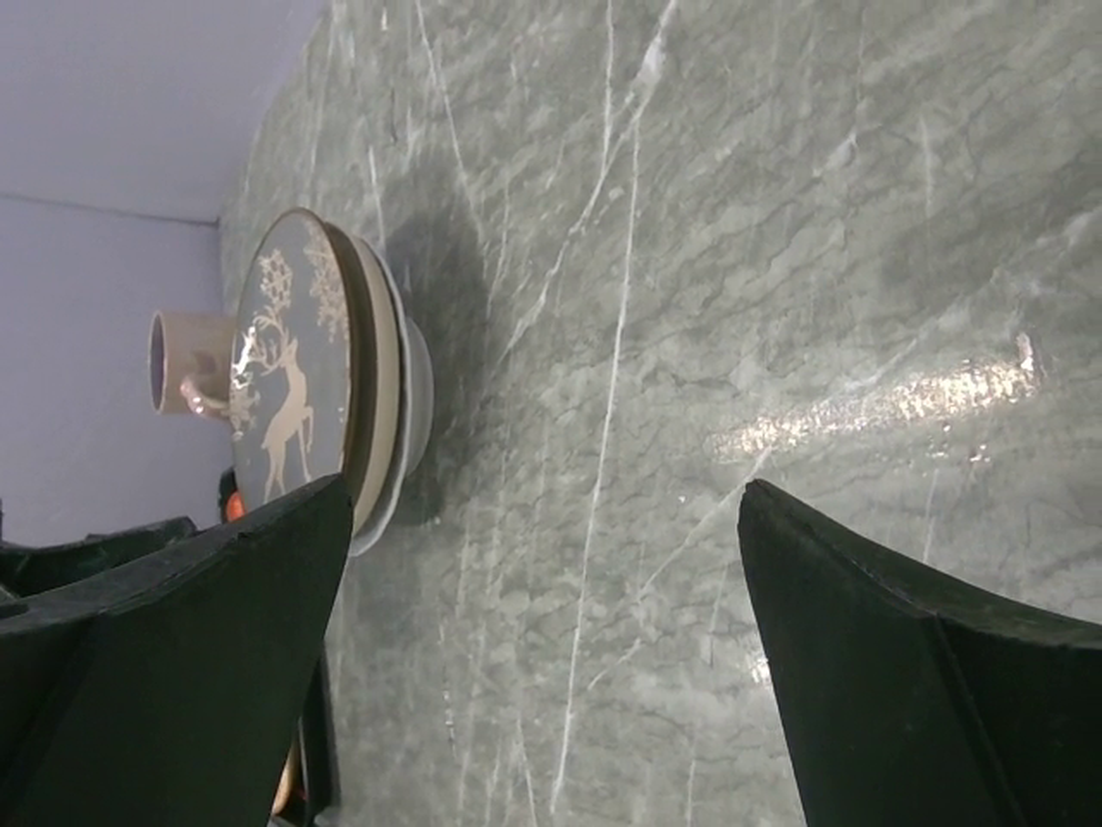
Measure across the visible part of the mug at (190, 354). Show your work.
Physical span ≈ 8.0 cm
Edges: (185, 412), (194, 315)
Apparent span = sqrt((194 - 185)^2 + (412 - 315)^2) = 97 px
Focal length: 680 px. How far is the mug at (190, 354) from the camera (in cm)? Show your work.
Depth = focal length * physical span / apparent span = 680 * 8.0 / 97 = 56.1 cm
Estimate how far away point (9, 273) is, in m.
0.760
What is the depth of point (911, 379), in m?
0.200
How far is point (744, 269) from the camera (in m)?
0.246
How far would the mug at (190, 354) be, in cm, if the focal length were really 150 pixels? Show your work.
Depth = focal length * physical span / apparent span = 150 * 8.0 / 97 = 12.4 cm
